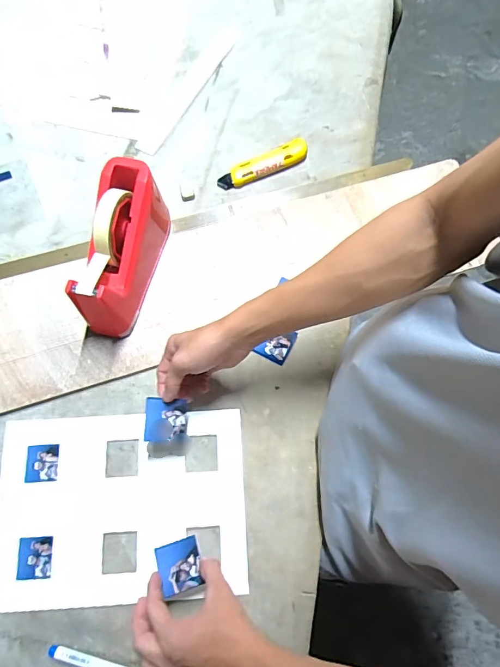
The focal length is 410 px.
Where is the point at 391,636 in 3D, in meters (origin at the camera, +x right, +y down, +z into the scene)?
(0.395, 0.848, 1.141)

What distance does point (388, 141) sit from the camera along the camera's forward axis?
5.288ft

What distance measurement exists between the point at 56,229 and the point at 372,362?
0.48 meters

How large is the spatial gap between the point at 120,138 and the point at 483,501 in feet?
2.20

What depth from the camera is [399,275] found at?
1.214 ft

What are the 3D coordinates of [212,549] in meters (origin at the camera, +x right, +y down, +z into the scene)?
(-0.044, 0.251, 0.475)

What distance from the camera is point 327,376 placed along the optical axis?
1.777 ft

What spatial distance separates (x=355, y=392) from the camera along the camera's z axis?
1.335 feet

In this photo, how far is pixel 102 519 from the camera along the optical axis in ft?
1.59

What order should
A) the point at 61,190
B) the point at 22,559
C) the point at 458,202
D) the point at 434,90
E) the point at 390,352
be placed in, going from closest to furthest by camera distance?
the point at 458,202, the point at 390,352, the point at 22,559, the point at 61,190, the point at 434,90

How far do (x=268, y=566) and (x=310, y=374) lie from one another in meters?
0.23

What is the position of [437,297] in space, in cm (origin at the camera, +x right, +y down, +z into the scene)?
(17.2, -3.3, 37.4)

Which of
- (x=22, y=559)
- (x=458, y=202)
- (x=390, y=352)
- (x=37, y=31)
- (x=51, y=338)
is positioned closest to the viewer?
(x=458, y=202)

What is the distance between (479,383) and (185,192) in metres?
0.50

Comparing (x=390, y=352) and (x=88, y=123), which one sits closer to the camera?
(x=390, y=352)

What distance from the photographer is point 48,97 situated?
660mm

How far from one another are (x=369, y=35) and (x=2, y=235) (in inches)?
27.46

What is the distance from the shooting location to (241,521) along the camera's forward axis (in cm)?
48.5

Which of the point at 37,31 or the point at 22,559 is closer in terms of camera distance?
the point at 22,559

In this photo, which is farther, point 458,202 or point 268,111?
point 268,111

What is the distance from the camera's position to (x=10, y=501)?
19.16 inches

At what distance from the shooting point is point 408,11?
1.84 m

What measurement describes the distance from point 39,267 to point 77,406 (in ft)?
0.68
